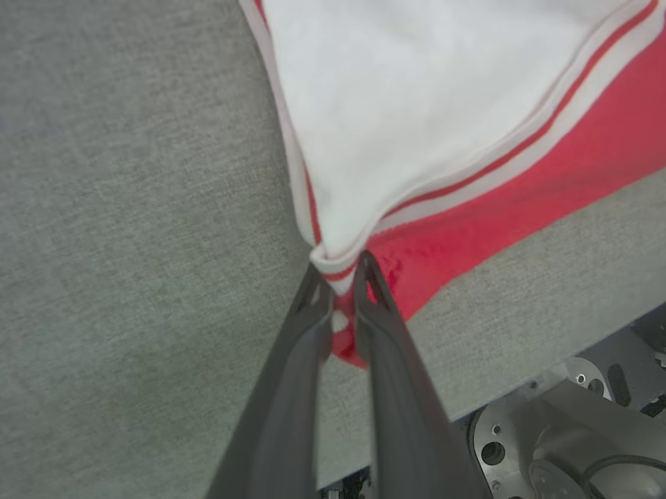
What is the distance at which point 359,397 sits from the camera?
13.2 cm

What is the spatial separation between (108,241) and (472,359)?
0.141 m

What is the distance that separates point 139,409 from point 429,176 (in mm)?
123

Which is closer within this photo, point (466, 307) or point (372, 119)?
point (372, 119)

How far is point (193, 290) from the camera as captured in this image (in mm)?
111

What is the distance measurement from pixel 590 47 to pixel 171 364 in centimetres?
17.5

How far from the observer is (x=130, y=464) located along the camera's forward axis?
117 mm

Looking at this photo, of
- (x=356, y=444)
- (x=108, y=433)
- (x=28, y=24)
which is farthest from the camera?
(x=356, y=444)

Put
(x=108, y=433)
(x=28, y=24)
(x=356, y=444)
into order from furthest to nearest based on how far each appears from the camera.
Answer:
(x=356, y=444) > (x=108, y=433) > (x=28, y=24)

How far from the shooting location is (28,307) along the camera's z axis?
101mm

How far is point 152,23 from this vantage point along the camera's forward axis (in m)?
0.096

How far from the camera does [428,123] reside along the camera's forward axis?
102 mm

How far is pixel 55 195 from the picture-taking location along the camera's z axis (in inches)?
3.87

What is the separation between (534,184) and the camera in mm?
113

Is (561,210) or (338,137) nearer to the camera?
(338,137)

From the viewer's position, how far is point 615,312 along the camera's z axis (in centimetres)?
15.3

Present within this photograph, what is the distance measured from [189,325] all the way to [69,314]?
37 millimetres

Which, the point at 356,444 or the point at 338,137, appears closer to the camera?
the point at 338,137

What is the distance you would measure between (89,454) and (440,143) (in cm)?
15.6

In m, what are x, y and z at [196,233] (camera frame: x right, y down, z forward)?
(-0.044, -0.005, 0.108)

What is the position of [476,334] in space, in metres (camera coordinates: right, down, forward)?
(0.058, 0.034, 0.138)

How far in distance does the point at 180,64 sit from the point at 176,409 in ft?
0.374

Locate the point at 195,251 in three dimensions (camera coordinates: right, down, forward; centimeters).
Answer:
(-4.4, 0.0, 10.9)
